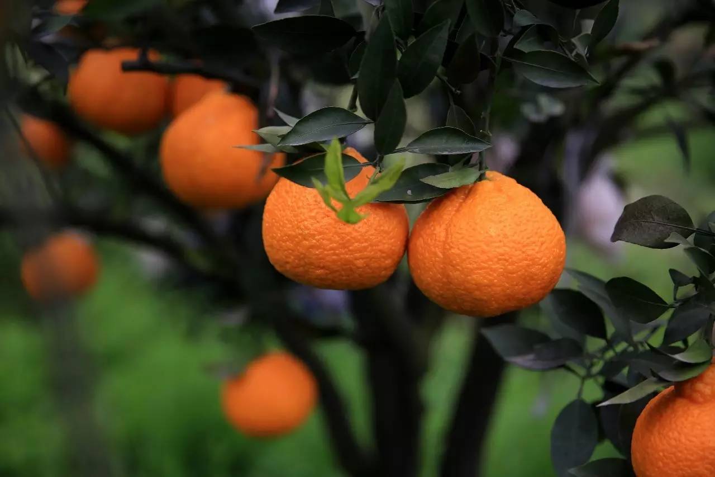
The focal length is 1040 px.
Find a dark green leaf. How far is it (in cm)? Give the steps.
Location: (306, 33)
Edge pixels: (255, 33), (354, 33)
Apparent size = 354 - 255 = 99 px
True size ≈ 5.5 cm
Depth = focal length · true size / apparent size = 1040 · 5.5 / 99 = 57.8 cm
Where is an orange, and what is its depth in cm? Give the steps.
Location: (486, 249)
Edge pixels: (408, 257), (565, 239)
Apparent size = √((565 - 408)² + (257 - 239)²) = 158 px
True size ≈ 8.3 cm
Depth = focal length · true size / apparent size = 1040 · 8.3 / 158 = 54.6 cm
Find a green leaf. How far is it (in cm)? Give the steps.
Location: (377, 69)
Edge pixels: (370, 117), (387, 15)
Apparent size = √((387 - 370)² + (117 - 15)²) = 103 px
True size ≈ 5.4 cm
Depth = focal length · true size / apparent size = 1040 · 5.4 / 103 = 54.5 cm
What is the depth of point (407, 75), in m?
0.544
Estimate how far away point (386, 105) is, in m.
0.540
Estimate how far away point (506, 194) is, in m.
0.552
